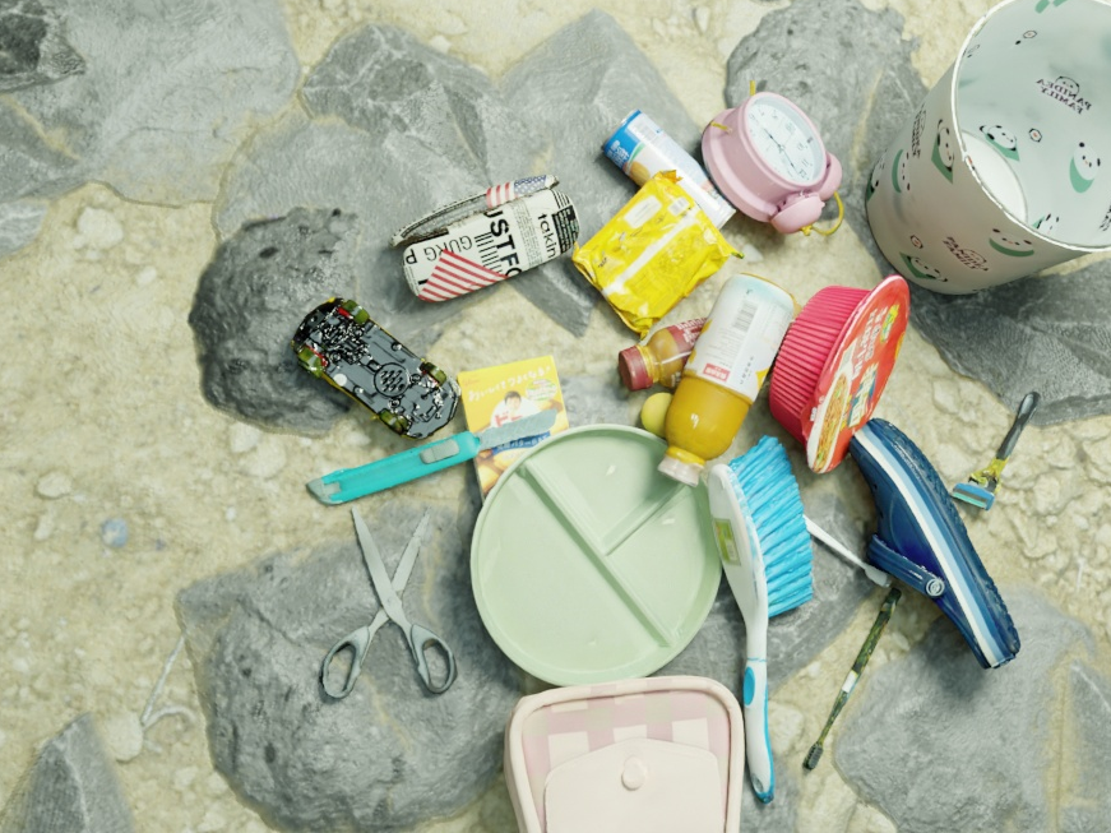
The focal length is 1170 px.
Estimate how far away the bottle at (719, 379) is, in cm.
101.9
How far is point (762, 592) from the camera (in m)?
1.020
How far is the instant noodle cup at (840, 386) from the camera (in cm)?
106.4
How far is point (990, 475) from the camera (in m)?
1.152
